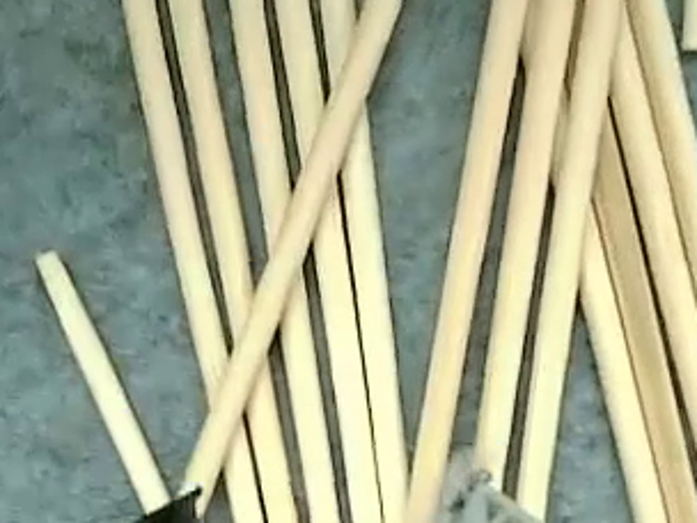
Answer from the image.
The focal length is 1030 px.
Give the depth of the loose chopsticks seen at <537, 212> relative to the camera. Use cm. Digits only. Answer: 17.7
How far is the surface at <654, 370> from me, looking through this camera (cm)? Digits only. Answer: 18.3
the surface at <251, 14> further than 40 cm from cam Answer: no
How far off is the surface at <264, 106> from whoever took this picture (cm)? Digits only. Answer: 17.5
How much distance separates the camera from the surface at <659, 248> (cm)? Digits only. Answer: 17.8
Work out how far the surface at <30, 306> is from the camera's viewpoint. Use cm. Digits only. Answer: 18.4
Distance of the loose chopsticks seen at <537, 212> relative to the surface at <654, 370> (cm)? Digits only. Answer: 3.5
